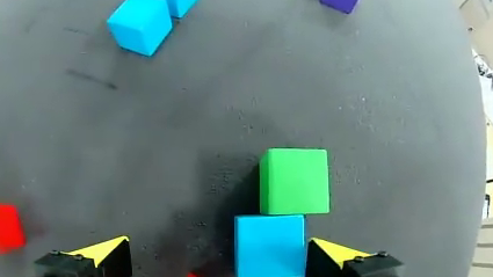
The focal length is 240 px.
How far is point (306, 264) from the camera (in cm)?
10.7
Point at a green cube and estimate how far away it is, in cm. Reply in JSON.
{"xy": [295, 175], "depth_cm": 10.9}
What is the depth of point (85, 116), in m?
0.147
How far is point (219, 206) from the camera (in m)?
0.134
